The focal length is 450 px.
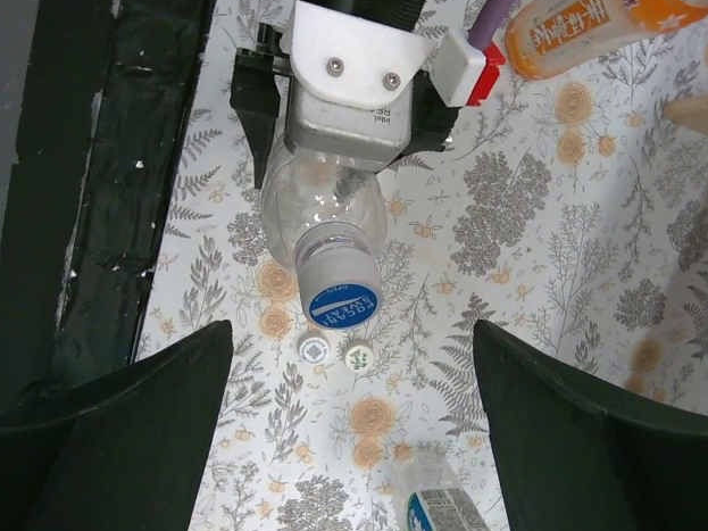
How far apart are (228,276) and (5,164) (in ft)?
0.660

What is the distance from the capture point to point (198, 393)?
11.4 centimetres

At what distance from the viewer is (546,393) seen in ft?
0.288

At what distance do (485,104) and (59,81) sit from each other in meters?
0.365

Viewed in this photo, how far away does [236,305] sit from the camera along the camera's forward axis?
414 millimetres

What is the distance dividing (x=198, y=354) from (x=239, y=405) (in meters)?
0.346

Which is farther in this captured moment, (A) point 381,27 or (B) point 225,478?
(B) point 225,478

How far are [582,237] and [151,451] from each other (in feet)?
1.519

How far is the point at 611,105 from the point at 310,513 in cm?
51.6

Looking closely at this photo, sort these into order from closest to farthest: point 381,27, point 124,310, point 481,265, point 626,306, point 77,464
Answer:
point 77,464
point 381,27
point 124,310
point 481,265
point 626,306

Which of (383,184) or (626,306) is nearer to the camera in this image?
(383,184)

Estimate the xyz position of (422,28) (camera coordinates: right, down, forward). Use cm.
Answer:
(6.0, -20.9, 39.4)

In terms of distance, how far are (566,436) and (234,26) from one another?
0.395 m

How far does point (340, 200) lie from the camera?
0.623 ft

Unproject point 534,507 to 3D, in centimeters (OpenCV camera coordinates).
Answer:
(3.8, 5.1, 9.3)

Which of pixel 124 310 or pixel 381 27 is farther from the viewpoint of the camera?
pixel 124 310

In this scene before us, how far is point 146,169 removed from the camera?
15.14 inches

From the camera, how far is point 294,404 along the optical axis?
17.38 inches

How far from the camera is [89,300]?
0.396m

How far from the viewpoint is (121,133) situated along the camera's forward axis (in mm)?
375

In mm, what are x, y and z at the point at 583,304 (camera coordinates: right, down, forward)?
(243, 41, 470)

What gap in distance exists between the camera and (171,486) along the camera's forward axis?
9.7 cm

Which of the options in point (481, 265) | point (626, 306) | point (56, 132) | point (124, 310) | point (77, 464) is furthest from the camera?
point (626, 306)
